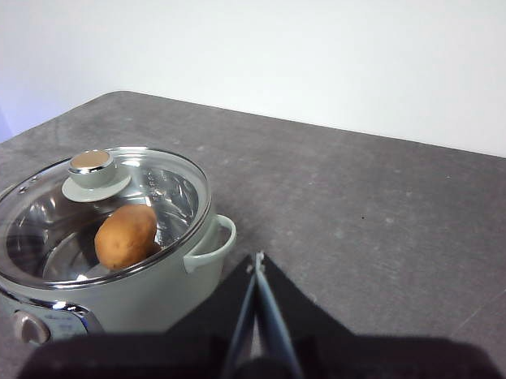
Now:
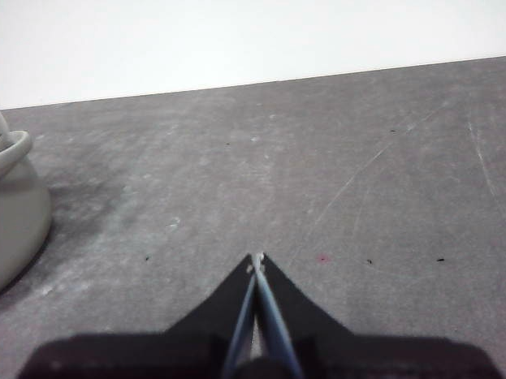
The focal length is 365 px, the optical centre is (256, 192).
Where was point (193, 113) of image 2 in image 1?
[333, 162]
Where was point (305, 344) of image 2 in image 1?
on the gripper
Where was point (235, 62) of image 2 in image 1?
[383, 115]
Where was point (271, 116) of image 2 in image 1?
[408, 194]
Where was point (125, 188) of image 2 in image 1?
[272, 242]
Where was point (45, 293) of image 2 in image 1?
hidden
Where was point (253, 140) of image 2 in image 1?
[388, 222]
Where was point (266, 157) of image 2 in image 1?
[398, 249]
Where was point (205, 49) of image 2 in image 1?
[357, 96]
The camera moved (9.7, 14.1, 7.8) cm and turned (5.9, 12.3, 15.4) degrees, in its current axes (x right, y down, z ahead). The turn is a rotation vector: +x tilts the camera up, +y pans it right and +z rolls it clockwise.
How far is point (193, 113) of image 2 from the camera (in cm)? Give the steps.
Match in image 1: (333, 162)
Lens distortion: small
Corrected for the turn = (333, 162) rotated by (-5.9, -12.3, -15.4) degrees = (249, 191)
Disparity in y = 191 − 113 = 78 px
Pixels from centre = 191 − 192 = -1 px
Depth = (focal length × move down − pixels from centre × move ahead) ÷ disparity = (365 × 14.1 − (-1) × 7.8) ÷ 78 = (5146.5 − (-7.8)) ÷ 78 = 5154.3 ÷ 78 = 66.1 cm
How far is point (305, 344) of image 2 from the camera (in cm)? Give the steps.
Match in image 1: it moves with the camera, so can't triangulate
Depth by eye ≈ 6.5 cm
